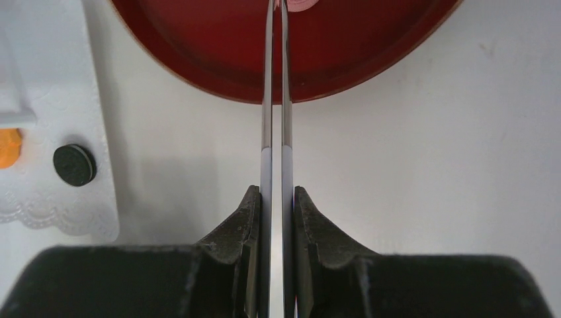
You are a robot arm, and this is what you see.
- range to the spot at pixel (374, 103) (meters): 0.221
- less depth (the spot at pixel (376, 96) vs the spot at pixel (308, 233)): spot at pixel (308, 233)
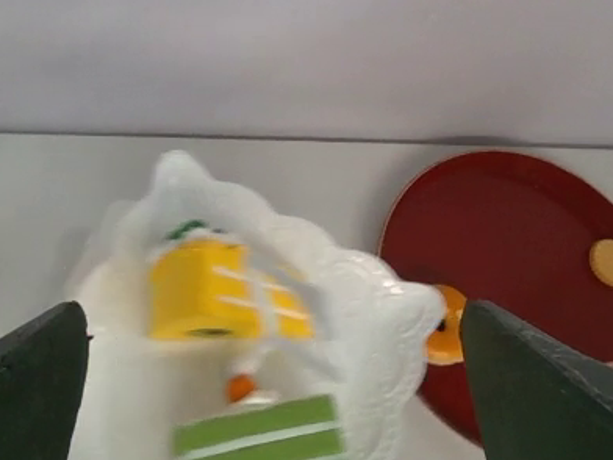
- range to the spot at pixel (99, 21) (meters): 0.459
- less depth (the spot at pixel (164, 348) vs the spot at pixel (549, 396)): spot at pixel (549, 396)
